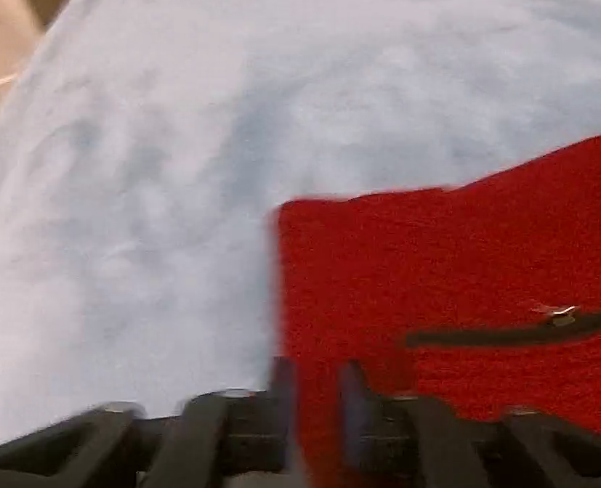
depth gap the light blue bed at (336,7) vs the small red knit garment at (590,371):
21.1 cm
the surface at (192,202) range from camera:
26.3 cm
which nearer the surface at (472,176) vs the surface at (570,36):
The surface at (472,176)
range to the surface at (537,181):
20.0 cm
depth reading for the surface at (416,441):
8.6 cm
